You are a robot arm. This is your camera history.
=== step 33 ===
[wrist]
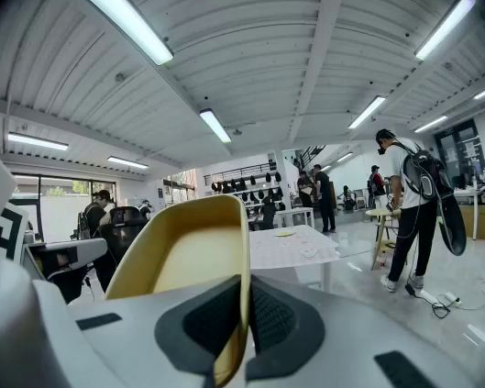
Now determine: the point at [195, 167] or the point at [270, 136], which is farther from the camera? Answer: The point at [195, 167]
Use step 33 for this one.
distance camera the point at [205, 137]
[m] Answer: 3.55 m
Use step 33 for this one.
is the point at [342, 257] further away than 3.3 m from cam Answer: No
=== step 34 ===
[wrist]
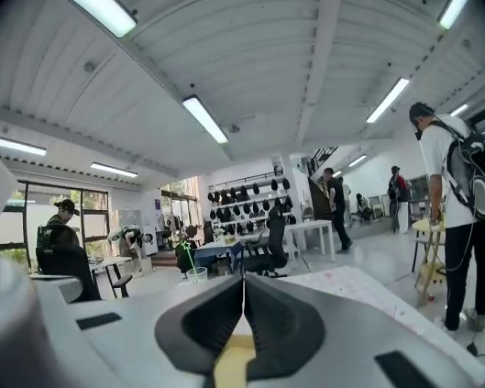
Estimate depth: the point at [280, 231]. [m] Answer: 1.77 m
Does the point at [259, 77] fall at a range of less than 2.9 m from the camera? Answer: Yes
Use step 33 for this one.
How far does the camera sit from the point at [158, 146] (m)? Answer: 3.36 m
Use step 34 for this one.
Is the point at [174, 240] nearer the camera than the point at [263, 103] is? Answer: No
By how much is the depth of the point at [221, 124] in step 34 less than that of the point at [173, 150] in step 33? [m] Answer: 1.19 m
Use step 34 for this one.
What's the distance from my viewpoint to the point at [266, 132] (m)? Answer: 3.20 m
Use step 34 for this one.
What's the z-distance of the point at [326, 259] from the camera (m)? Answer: 2.45 m
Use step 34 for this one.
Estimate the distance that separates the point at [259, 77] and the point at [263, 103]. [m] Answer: 0.56 m
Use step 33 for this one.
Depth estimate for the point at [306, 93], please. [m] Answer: 2.11 m
